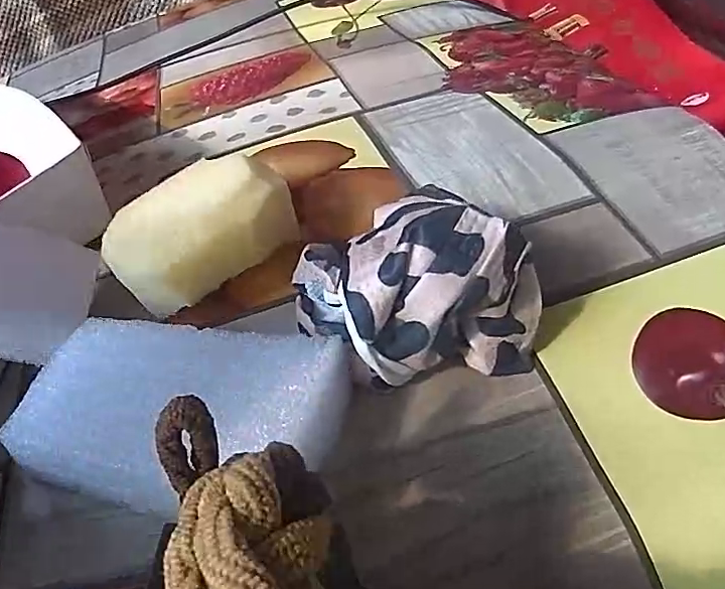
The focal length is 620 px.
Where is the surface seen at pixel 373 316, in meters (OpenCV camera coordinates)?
(0.002, 0.005, 0.143)

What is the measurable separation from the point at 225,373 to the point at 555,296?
3.83 inches

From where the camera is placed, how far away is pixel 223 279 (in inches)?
7.67

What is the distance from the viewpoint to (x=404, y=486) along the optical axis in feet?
0.459

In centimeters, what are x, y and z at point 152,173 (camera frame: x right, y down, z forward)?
(-10.0, -6.1, 28.9)

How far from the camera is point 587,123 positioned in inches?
9.54

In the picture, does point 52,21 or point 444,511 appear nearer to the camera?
point 444,511

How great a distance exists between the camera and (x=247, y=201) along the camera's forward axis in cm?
19.5

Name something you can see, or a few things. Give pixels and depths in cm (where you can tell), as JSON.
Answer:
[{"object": "red cushion", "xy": [633, 42], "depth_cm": 53.8}, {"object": "tan knotted rope", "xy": [249, 586]}]

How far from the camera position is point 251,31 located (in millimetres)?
434

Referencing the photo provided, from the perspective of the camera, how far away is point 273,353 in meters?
0.149

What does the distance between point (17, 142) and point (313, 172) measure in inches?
9.06

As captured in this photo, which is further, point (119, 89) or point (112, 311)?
point (119, 89)

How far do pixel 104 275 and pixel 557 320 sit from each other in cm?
16.8

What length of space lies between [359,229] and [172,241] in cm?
6.5

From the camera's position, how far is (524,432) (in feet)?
0.478

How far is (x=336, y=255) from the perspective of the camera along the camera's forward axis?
0.156m
